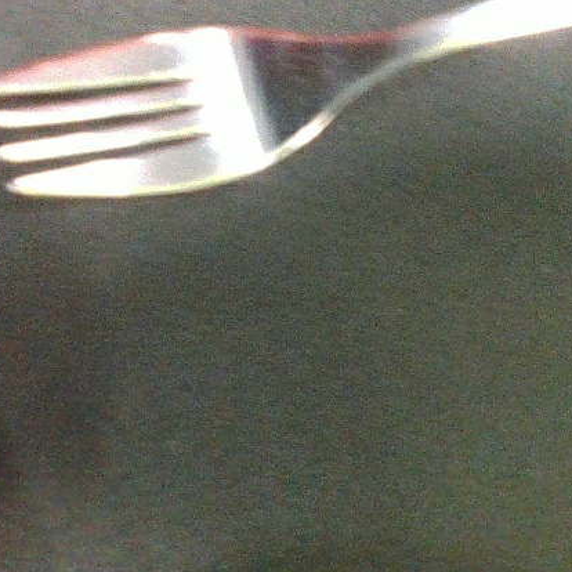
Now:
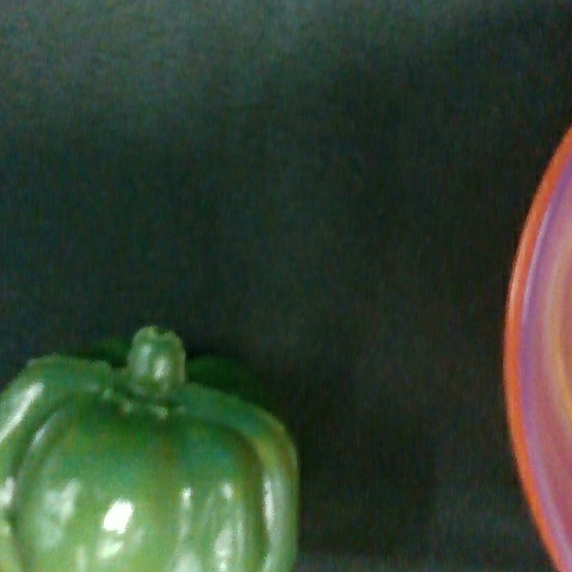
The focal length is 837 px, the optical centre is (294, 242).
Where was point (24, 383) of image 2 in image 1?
out of view
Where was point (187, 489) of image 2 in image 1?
out of view
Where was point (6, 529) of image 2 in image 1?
out of view
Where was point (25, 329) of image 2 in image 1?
out of view
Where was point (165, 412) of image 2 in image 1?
out of view
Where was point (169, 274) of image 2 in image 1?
out of view
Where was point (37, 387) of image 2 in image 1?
out of view
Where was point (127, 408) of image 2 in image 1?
out of view
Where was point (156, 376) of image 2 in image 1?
out of view
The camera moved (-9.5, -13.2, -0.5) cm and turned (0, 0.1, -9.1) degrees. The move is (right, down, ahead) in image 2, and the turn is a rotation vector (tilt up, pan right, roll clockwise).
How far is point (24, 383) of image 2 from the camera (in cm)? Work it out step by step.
Same point in image 1: out of view, so can't triangulate
Depth by eye ≈ 13.4 cm
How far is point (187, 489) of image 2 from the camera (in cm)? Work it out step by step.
Same point in image 1: out of view, so can't triangulate
Depth by eye ≈ 12.2 cm
